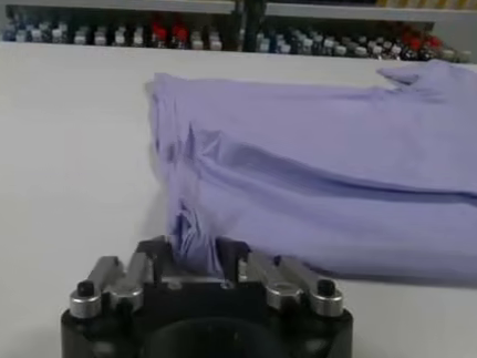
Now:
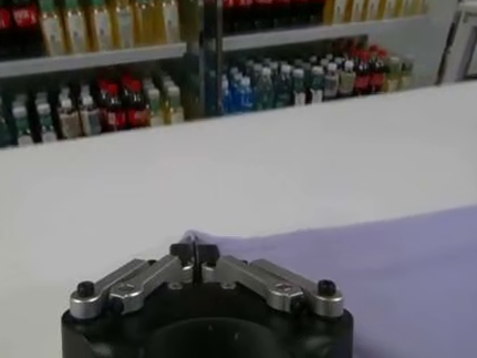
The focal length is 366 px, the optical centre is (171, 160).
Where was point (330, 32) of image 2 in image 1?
[381, 14]
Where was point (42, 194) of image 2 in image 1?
[63, 71]
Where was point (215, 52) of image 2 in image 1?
[258, 15]
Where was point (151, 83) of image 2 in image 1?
[198, 35]
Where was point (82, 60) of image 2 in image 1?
[139, 3]
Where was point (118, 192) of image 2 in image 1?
[109, 78]
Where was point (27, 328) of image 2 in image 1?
[32, 121]
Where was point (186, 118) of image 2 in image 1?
hidden
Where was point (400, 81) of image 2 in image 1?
hidden
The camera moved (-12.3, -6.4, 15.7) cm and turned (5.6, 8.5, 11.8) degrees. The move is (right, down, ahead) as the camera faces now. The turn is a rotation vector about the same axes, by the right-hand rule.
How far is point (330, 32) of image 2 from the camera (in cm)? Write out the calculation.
In image 1: (381, 14)
Lens distortion: small
Corrected for the turn = (381, 14) rotated by (-5.6, -8.5, -11.8) degrees = (282, 31)
Parallax in x = 282 - 330 = -48 px
Pixels from centre = 282 - 171 = 111 px
Depth = (focal length * move right - pixels from centre * move ahead) / parallax = (366 * (-12.3) - 111 * 15.7) / (-48) = (-4501.8 - 1742.7) / (-48) = -6244.5 / (-48) = 130.1 cm
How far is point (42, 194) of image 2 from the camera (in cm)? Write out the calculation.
In image 1: (63, 71)
Lens distortion: small
Corrected for the turn = (63, 71) rotated by (-5.6, -8.5, -11.8) degrees = (-10, 134)
Parallax in y = 134 - 194 = -60 px
Pixels from centre = 134 - 160 = -26 px
Depth = (focal length * move down - pixels from centre * move ahead) / parallax = (366 * (-6.4) - (-26) * 15.7) / (-60) = (-2342.4 - (-408.2)) / (-60) = -1934.2 / (-60) = 32.2 cm
